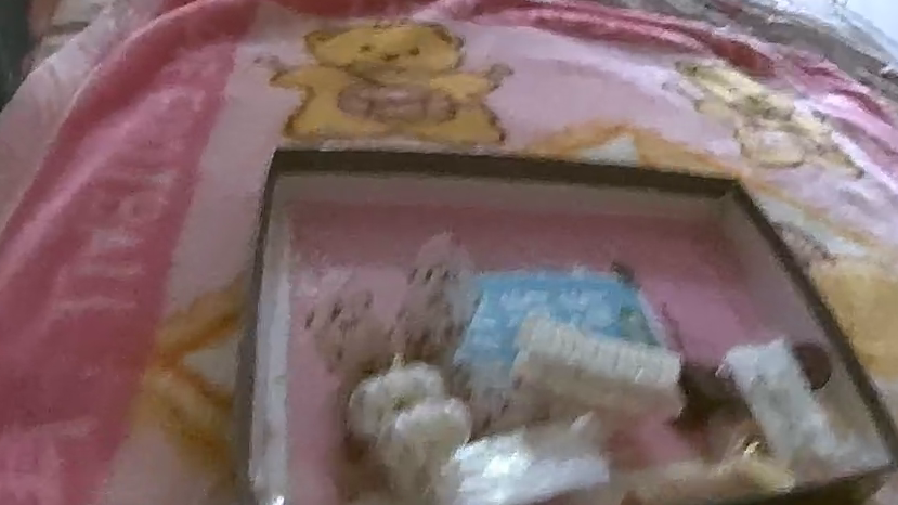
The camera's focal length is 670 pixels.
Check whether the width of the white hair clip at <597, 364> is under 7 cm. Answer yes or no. Yes
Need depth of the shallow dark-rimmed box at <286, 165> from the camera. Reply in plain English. About 36.5 cm.
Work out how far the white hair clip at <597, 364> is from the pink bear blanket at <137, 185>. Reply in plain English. Looks like 28.8 cm.
